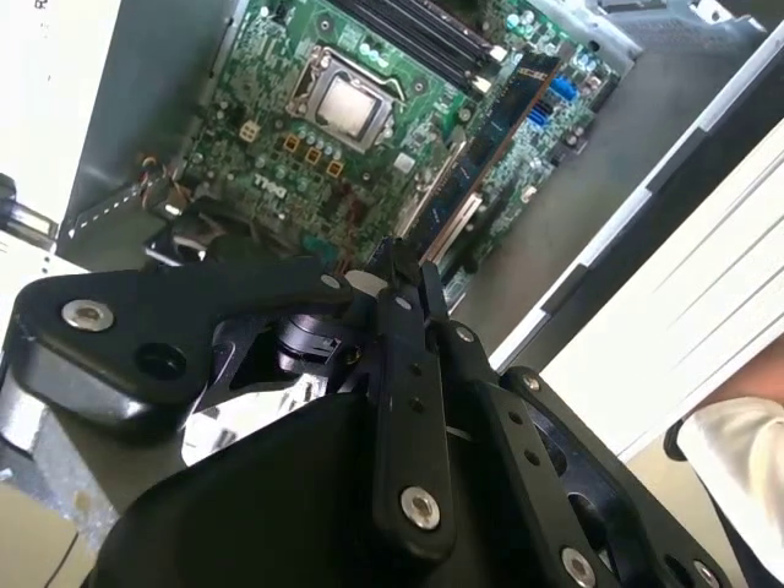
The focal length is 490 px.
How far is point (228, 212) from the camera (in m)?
0.336
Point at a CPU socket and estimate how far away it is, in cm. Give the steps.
Position in the image: (338, 97)
Endpoints: (300, 78), (392, 123)
Span in pixels = √((392 − 300)² + (123 − 78)²) = 102 px
True span ≈ 7.1 cm
Distance from the camera = focal length × true span / span in pixels = 490 × 7.1 / 102 = 34.1 cm
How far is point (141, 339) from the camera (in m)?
0.070
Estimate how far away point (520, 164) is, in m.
0.368
